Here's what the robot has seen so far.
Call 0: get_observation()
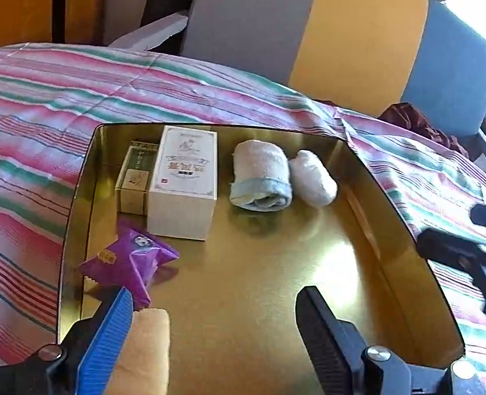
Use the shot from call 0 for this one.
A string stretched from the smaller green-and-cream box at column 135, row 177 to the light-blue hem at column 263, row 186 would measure four inches.
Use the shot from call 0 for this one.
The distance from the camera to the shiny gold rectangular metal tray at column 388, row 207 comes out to eleven inches.
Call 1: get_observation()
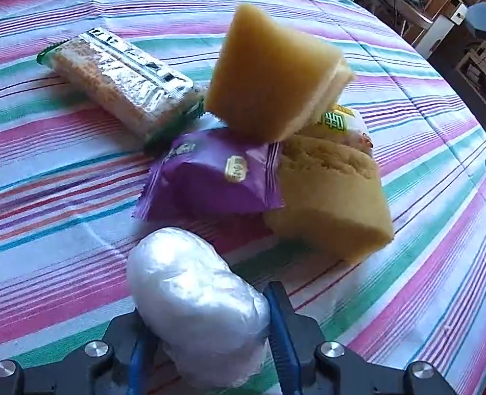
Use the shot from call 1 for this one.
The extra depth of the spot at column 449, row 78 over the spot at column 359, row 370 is seventy-three inches.
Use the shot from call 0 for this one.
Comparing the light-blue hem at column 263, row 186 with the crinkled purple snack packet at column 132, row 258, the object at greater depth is the light-blue hem.
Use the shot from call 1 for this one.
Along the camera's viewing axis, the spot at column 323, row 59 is five inches out.
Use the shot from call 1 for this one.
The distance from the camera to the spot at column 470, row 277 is eight inches.
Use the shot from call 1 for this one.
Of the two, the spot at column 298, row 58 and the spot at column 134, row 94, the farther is the spot at column 134, row 94.
